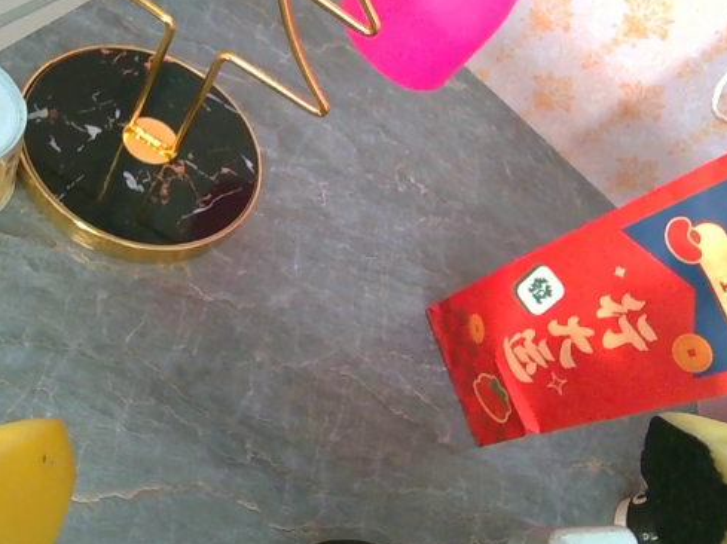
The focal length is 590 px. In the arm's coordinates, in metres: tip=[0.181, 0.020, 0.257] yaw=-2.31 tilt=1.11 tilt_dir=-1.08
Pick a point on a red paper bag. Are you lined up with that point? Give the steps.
Red paper bag: pixel (689, 296)
Where the gripper would land if it went straight down: (67, 538)
Gap right in the image ≈ 0.251 m
Gap up in the image ≈ 0.112 m
Image right, in the arm's axes = (cos(yaw), sin(yaw)) = (cos(-2.31), sin(-2.31)) = (-0.674, -0.739)
Image up, in the arm's axes = (-sin(yaw), cos(yaw)) = (0.739, -0.674)
Move = gap right · image right + gap up · image up = 0.251 · (-0.674, -0.739) + 0.112 · (0.739, -0.674) = (-0.086, -0.261) m
New position = tip + move = (0.181, 0.020) + (-0.086, -0.261) = (0.095, -0.241) m
Distance to move = √((-0.086)² + (-0.261)²) = 0.275 m
Lined up (within 0.02 m)? 0.275 ≥ 0.02, so no
